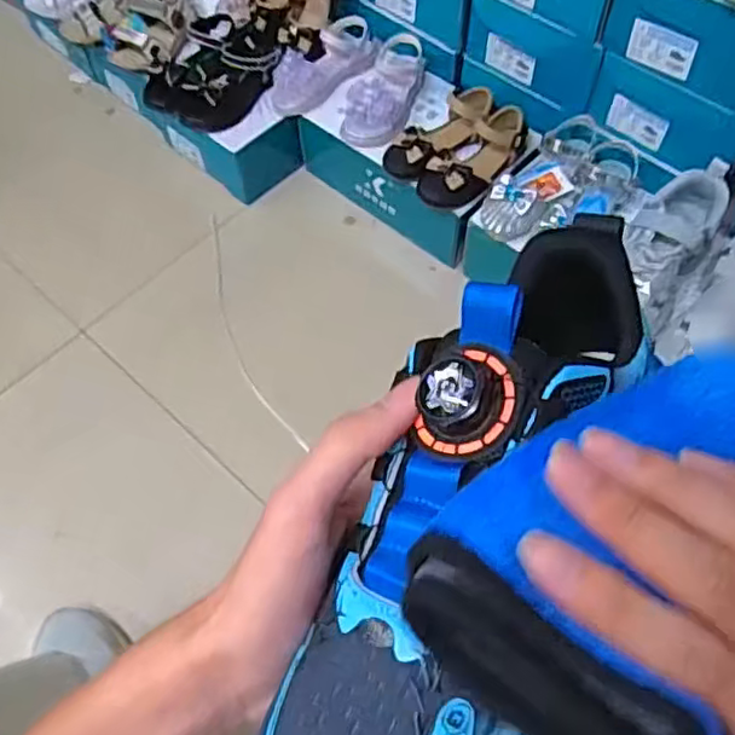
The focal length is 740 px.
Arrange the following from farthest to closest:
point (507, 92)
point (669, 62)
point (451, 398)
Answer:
point (507, 92) → point (669, 62) → point (451, 398)

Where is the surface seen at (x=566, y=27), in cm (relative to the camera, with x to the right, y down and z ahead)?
(25.6, -43.8, 95.0)

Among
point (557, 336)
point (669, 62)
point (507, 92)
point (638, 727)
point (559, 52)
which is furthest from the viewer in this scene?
point (507, 92)

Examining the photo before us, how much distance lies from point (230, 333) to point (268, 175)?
0.291m

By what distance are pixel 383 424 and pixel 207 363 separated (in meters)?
0.835

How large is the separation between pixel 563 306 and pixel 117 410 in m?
0.859

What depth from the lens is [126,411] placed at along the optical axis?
1041 mm

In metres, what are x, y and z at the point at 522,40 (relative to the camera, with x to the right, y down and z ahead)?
(0.213, -0.449, 1.014)

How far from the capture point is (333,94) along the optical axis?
44.62 inches

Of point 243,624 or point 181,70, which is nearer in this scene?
point 243,624

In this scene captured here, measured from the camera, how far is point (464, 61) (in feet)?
3.604

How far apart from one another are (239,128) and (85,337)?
1.291 feet

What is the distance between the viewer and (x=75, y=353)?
1063mm

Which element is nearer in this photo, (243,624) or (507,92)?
(243,624)

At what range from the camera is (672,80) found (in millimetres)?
897

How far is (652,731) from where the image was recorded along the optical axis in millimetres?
171

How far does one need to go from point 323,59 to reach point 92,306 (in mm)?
511

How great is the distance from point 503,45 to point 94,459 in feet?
2.673

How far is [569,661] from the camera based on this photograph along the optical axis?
18.2 centimetres

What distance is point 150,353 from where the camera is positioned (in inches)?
41.89

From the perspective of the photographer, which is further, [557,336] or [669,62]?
[669,62]

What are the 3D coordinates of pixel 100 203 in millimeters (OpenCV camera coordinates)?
(-397, -244, 1099)

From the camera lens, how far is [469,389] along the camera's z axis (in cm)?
24.7
